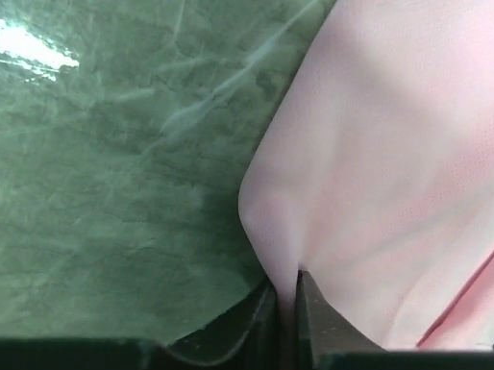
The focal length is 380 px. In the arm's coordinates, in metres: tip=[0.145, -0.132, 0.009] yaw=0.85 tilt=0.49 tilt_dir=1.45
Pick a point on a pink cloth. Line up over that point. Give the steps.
Pink cloth: pixel (430, 172)
Where the gripper would land: (286, 274)
Offset right in the image ≈ 0.060 m
Offset up in the image ≈ 0.035 m
Image right, in the arm's axes = (cos(yaw), sin(yaw)) = (cos(0.85), sin(0.85)) = (0.660, 0.751)
Image up, in the arm's axes = (-sin(yaw), cos(yaw)) = (-0.751, 0.660)
Move = offset right × image right + offset up × image up = 0.060 × (0.660, 0.751) + 0.035 × (-0.751, 0.660) = (0.013, 0.068) m
New position = tip + move = (0.145, -0.132) + (0.013, 0.068) = (0.158, -0.064) m
Length of the move = √(0.013² + 0.068²) = 0.069 m
Already lined up (within 0.02 m)? 0.069 ≥ 0.02, so no
